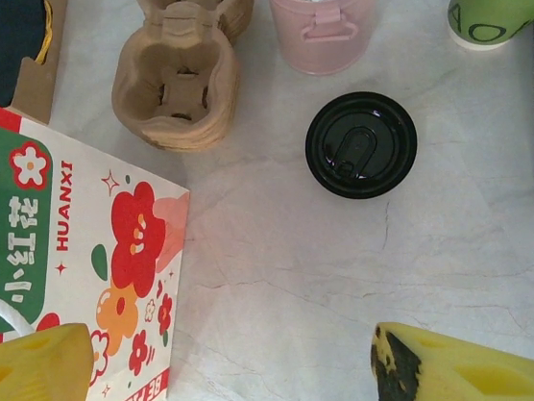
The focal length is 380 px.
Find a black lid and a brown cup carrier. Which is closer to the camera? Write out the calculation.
Black lid: at (362, 136), depth ≈ 33.3 cm
Brown cup carrier: at (175, 90), depth ≈ 36.8 cm
Comparison: 33.3 < 36.8
Answer: black lid
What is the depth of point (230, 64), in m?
0.320
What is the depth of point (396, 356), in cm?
8.0
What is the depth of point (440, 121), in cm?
34.5
